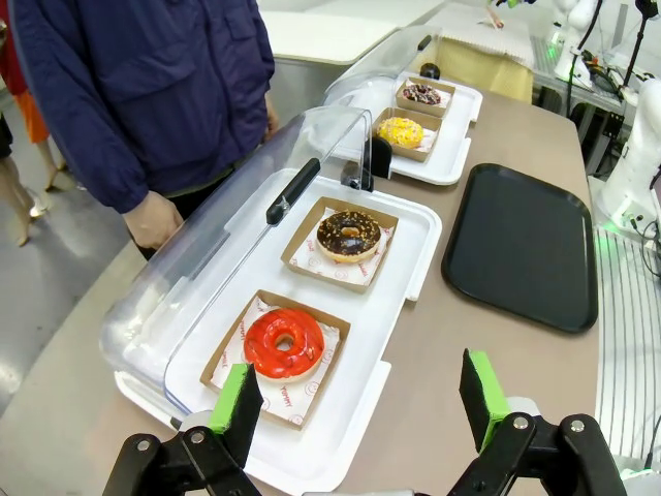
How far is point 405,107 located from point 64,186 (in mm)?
2413

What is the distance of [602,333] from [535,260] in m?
0.27

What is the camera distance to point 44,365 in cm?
131.1

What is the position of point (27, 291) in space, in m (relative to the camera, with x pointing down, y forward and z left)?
(0.210, 1.565, 1.661)

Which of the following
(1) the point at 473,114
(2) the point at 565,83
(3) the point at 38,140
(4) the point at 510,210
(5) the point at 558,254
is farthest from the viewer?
(3) the point at 38,140

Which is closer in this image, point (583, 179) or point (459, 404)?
point (459, 404)

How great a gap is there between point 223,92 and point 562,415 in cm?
73.5

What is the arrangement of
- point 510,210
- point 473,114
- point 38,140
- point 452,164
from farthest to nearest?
point 38,140 > point 473,114 > point 452,164 > point 510,210

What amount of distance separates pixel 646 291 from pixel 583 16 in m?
1.39

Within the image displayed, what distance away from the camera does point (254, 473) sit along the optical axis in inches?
13.10

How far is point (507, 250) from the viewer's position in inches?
22.26

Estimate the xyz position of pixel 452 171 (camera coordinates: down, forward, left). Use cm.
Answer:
(-15.3, 66.0, -22.7)

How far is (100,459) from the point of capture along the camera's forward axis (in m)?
0.35

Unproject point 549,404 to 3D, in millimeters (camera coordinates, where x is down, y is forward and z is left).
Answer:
(194, 397, -282)

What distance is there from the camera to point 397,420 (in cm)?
39.7

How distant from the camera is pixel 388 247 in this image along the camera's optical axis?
542mm

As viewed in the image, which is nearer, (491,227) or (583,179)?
(491,227)

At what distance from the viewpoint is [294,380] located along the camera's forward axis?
426mm

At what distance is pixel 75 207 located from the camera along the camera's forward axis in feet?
6.48

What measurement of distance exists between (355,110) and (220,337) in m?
0.35

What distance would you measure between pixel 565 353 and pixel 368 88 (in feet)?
1.76

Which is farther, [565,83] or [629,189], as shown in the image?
[565,83]

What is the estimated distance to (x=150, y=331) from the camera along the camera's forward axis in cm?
28.3
